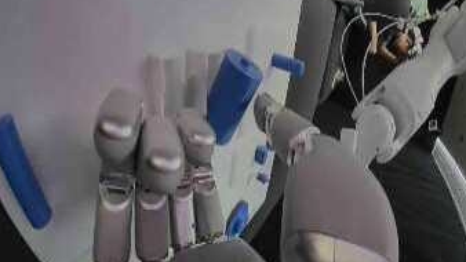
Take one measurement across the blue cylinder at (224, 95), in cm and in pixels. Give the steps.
Physical span ≈ 3.4 cm
Endpoints: (210, 89), (247, 107)
Span in the image = √((247 - 210)² + (107 - 89)²) = 41 px
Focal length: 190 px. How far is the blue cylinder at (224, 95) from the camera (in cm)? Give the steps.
Depth = focal length · physical span / span in the image = 190 · 3.4 / 41 = 15.8 cm
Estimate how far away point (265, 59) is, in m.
0.232
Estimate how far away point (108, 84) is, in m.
0.097
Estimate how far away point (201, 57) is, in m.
0.149
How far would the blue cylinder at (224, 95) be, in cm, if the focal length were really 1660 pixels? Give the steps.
Depth = focal length · physical span / span in the image = 1660 · 3.4 / 41 = 137.7 cm
